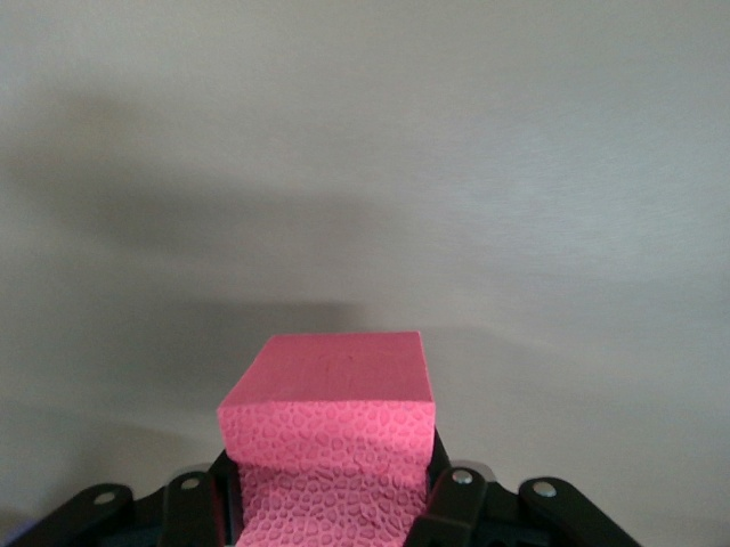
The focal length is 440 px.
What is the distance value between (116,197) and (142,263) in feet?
0.120

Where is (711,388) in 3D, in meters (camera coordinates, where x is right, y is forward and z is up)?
(0.181, 0.230, -0.059)

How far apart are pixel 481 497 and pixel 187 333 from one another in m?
0.183

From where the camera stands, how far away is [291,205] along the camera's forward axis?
0.743 ft

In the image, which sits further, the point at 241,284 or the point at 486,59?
the point at 241,284

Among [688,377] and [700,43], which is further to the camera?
[688,377]

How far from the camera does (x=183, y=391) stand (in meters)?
0.241

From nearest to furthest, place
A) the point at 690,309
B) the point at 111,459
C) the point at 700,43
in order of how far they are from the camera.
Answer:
the point at 700,43, the point at 690,309, the point at 111,459

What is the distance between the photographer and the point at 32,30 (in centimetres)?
21.9

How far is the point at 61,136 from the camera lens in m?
0.226

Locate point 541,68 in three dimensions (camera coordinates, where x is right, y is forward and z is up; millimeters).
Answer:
(83, 210, 99)

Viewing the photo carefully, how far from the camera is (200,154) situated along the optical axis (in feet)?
0.736

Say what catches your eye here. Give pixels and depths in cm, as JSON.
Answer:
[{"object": "red block", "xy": [332, 440], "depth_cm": 11.6}]

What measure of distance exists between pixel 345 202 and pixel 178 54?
11.0 centimetres

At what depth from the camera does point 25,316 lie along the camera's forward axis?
233mm

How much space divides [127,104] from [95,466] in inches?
7.81

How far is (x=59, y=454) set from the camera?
0.800 ft

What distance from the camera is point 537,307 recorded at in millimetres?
228
